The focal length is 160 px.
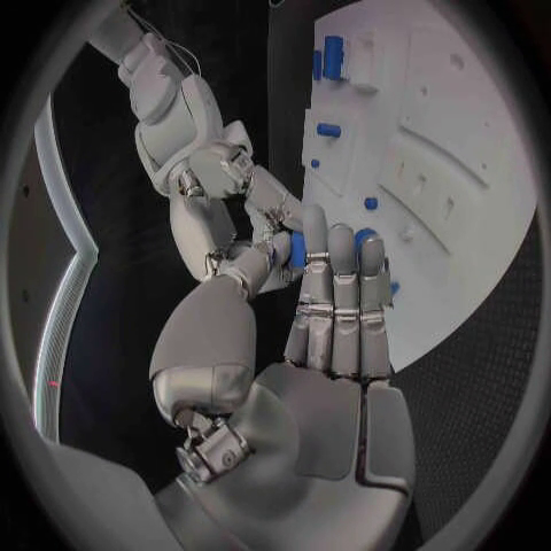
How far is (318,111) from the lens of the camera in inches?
9.24

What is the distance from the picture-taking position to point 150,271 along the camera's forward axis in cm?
85.5

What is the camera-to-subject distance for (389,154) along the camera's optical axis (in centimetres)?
14.1

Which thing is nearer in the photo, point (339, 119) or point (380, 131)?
point (380, 131)

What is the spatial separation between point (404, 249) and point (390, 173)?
0.255 ft

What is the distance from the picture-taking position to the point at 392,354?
0.652ft

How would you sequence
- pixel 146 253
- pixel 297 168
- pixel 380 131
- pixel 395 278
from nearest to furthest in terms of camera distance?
1. pixel 380 131
2. pixel 395 278
3. pixel 297 168
4. pixel 146 253

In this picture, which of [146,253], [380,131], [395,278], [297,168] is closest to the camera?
[380,131]

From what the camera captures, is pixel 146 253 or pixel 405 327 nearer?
pixel 405 327

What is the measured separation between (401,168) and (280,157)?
0.47 metres

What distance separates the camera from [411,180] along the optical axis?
4.84 inches

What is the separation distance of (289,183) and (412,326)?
0.46 meters

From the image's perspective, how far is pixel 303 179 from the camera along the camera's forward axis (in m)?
0.39

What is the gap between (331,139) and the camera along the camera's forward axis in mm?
222

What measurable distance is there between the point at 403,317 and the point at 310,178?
303mm

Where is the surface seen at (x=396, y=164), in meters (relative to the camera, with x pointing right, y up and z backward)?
(0.138, 0.103, -0.136)

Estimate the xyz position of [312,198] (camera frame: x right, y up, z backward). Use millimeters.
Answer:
(82, 148, -360)

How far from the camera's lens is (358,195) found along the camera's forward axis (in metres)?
0.22

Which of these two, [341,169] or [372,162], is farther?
[341,169]

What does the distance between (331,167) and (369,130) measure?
93 millimetres

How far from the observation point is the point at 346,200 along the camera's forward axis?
250 mm

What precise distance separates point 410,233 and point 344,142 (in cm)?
14.5

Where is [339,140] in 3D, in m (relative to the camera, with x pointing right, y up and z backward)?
(0.097, 0.172, -0.207)
